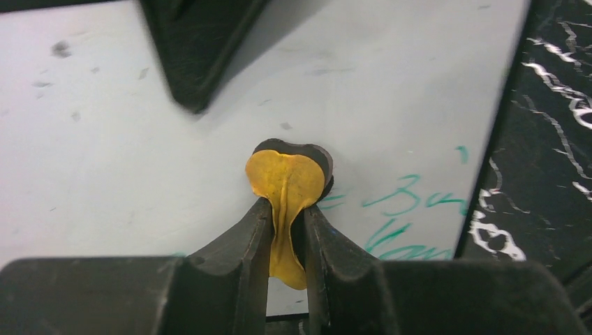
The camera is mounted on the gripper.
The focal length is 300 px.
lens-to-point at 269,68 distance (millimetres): 121
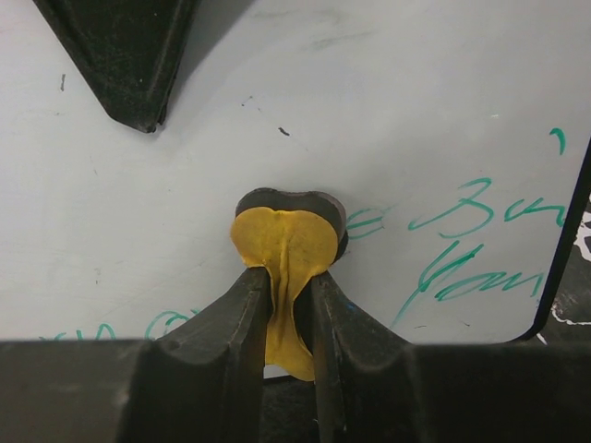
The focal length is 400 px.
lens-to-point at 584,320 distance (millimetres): 207
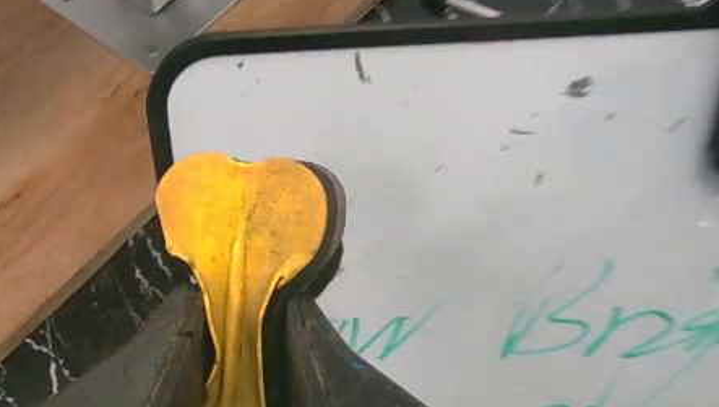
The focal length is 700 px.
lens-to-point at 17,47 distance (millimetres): 393
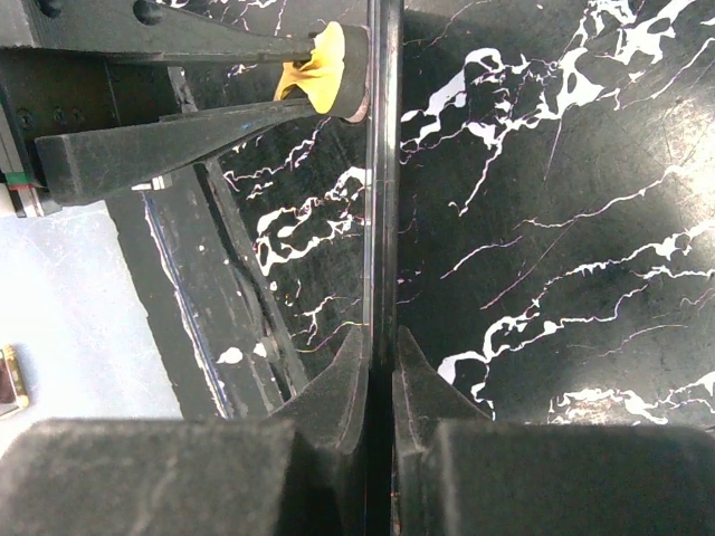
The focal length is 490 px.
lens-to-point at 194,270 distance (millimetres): 408
